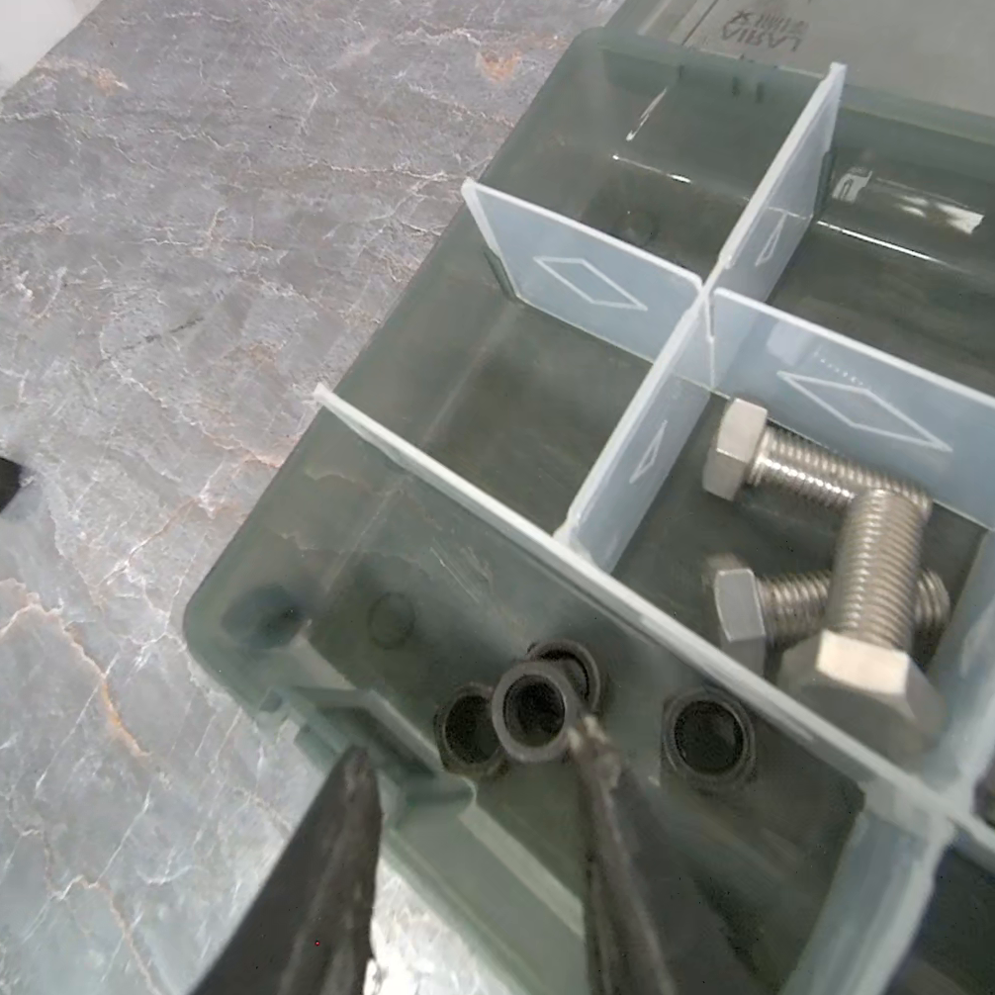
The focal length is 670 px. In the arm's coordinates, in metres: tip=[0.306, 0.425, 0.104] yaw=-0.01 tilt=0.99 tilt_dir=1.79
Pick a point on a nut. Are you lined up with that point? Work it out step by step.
Nut: at (537, 709)
Going straight down, the gripper lands at: (582, 781)
Offset right in the picture ~ -0.007 m
Offset up in the picture ~ 0.015 m
Picture right, in the arm's axes = (cos(yaw), sin(yaw)) = (cos(-0.01), sin(-0.01)) = (1.000, -0.010)
Picture up, in the arm's axes = (-sin(yaw), cos(yaw)) = (0.010, 1.000)
Move = offset right * picture right + offset up * picture up = -0.007 * (1.000, -0.010) + 0.015 * (0.010, 1.000) = (-0.007, 0.015) m
Target = tip + move = (0.306, 0.425) + (-0.007, 0.015) = (0.299, 0.440) m
Distance to move = sqrt((-0.007)**2 + 0.015**2) = 0.017 m
Lined up (within 0.02 m)? 0.017 < 0.02, so yes
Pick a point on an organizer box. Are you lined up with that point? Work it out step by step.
Organizer box: at (249, 550)
Going straight down, the gripper lands at: (582, 781)
Offset right in the picture ~ -0.074 m
Offset up in the picture ~ 0.050 m
Picture right, in the arm's axes = (cos(yaw), sin(yaw)) = (cos(-0.01), sin(-0.01)) = (1.000, -0.010)
Picture up, in the arm's axes = (-sin(yaw), cos(yaw)) = (0.010, 1.000)
Move = offset right * picture right + offset up * picture up = -0.074 * (1.000, -0.010) + 0.050 * (0.010, 1.000) = (-0.073, 0.051) m
Target = tip + move = (0.306, 0.425) + (-0.073, 0.051) = (0.233, 0.476) m
Distance to move = sqrt((-0.073)**2 + 0.051**2) = 0.089 m
Lined up (within 0.02 m)? 0.089 >= 0.02, so no
